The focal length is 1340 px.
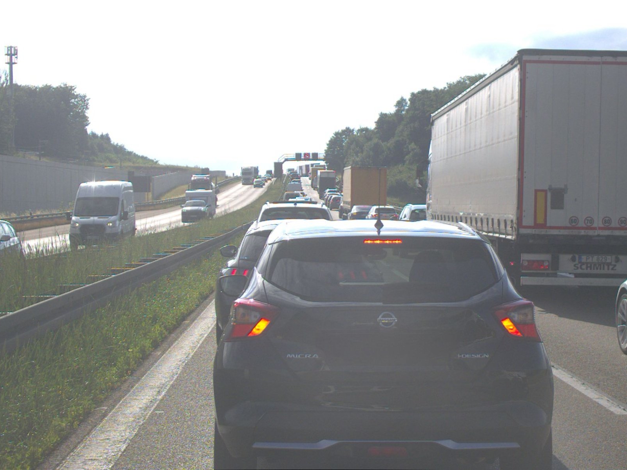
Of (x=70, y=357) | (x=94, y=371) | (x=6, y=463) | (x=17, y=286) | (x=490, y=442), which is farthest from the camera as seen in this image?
(x=17, y=286)

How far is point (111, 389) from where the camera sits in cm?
1116

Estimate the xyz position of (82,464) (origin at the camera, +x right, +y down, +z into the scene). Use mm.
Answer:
(-1382, 1368, 8048)

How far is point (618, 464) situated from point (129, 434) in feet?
10.7

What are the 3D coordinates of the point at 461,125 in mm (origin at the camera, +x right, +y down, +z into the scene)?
(3394, -2507, 30917)

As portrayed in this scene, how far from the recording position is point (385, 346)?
21.2 feet

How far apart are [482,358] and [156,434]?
3.35 metres

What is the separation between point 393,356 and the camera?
21.3ft

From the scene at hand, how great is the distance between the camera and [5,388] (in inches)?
315

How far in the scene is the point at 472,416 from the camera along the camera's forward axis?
255 inches

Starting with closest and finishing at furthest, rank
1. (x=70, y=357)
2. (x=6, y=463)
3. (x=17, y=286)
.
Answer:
(x=6, y=463), (x=70, y=357), (x=17, y=286)

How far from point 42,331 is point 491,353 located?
212 inches

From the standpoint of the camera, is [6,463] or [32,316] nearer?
[6,463]

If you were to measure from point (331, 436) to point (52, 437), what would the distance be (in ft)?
10.3

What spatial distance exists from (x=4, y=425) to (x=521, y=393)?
11.0 ft

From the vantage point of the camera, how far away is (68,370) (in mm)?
10319

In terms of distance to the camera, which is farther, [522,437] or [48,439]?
[48,439]

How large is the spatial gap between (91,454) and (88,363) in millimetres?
2915

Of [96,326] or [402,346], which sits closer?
[402,346]

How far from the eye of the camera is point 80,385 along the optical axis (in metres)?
10.4

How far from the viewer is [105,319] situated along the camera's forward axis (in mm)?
14080

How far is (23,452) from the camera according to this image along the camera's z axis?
822 cm

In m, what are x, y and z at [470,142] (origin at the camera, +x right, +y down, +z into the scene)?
(3.37, -1.98, 28.84)
